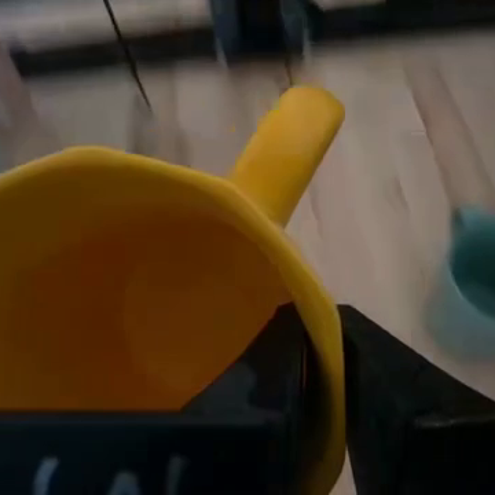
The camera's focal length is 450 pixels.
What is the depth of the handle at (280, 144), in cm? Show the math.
Real span ≈ 1.5 cm
Endpoints: (256, 131), (317, 165)
Span in pixels = √((317 - 256)² + (165 - 131)²) = 70 px
Distance = focal length × real span / span in pixels = 450 × 1.5 / 70 = 9.6 cm
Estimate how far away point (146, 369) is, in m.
0.137
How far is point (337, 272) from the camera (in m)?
0.414
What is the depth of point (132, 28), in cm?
60.0
